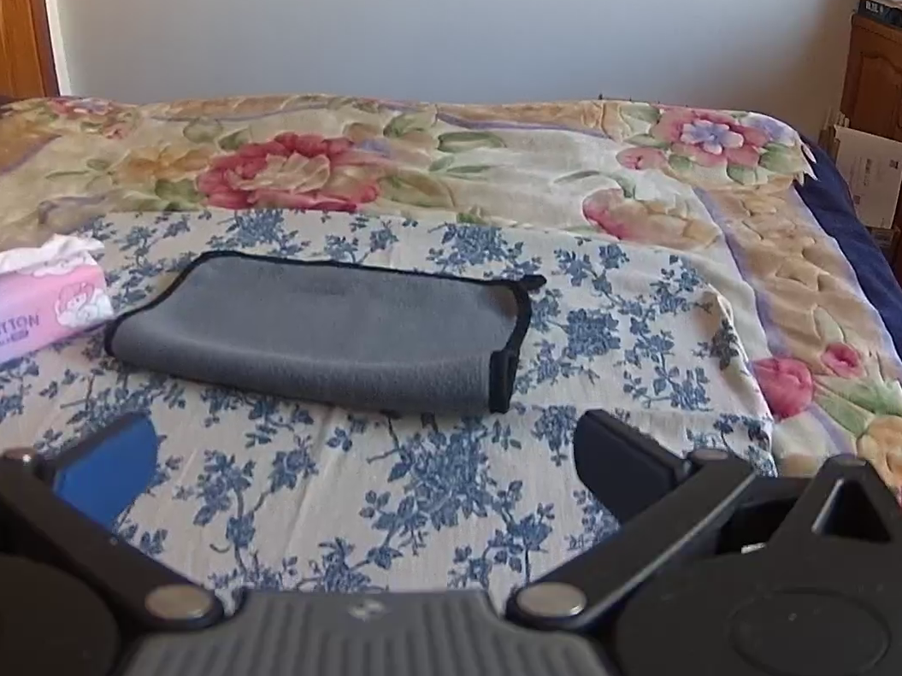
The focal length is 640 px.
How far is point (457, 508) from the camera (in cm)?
33.0
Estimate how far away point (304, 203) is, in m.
0.734
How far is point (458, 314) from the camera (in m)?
0.488
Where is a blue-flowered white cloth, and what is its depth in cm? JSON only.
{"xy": [268, 491], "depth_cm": 34.4}
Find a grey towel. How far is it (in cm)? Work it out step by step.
Position in the image: (338, 333)
Endpoints: (119, 317), (519, 348)
Apparent size = sqrt((519 - 119)^2 + (348 - 317)^2) = 401 px
Actual size: about 29.8 cm
Depth = focal length * actual size / apparent size = 640 * 29.8 / 401 = 47.6 cm
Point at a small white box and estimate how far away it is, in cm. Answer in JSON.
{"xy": [870, 163], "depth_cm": 117.5}
